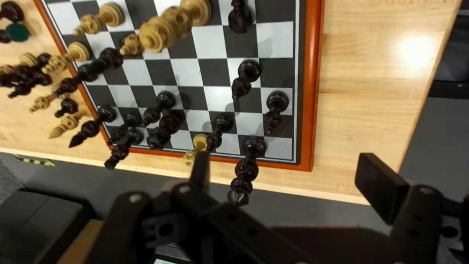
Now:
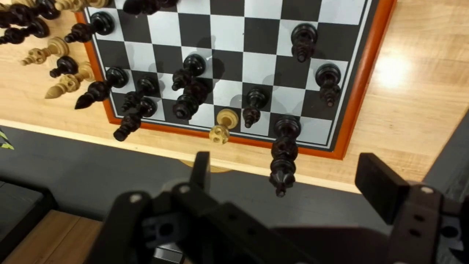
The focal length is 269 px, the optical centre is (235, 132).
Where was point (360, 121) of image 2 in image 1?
[321, 136]
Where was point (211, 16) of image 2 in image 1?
[171, 60]
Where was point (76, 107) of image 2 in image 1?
[70, 146]
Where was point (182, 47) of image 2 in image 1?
[154, 86]
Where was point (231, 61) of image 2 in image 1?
[195, 94]
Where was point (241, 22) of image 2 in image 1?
[196, 62]
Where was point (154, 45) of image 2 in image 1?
[131, 86]
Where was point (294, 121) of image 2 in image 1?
[258, 141]
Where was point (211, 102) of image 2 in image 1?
[186, 128]
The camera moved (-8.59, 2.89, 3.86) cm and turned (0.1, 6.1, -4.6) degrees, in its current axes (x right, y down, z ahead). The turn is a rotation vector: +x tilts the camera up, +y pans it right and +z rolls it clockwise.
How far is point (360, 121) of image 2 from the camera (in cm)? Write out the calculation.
Match in image 1: (321, 136)
Lens distortion: small
With the camera's turn undone = (321, 136) rotated by (-0.1, -6.1, 4.6) degrees = (290, 142)
Shift in x = 290 - 360 = -70 px
Pixels from centre = 290 - 235 = 55 px
Depth = (focal length × move right - pixels from centre × move ahead) / shift = (269 × (-8.59) - 55 × 3.86) / (-70) = (-2310.71 - 212.3) / (-70) = -2523.01 / (-70) = 36.0 cm
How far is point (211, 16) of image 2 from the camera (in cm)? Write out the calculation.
Match in image 1: (171, 60)
Lens distortion: small
With the camera's turn undone = (171, 60) rotated by (-0.1, -6.1, 4.6) degrees = (146, 52)
Shift in x = 146 - 211 = -65 px
Pixels from centre = 146 - 235 = -89 px
Depth = (focal length × move right - pixels from centre × move ahead) / shift = (269 × (-8.59) - (-89) × 3.86) / (-65) = (-2310.71 - (-343.54)) / (-65) = -1967.17 / (-65) = 30.3 cm
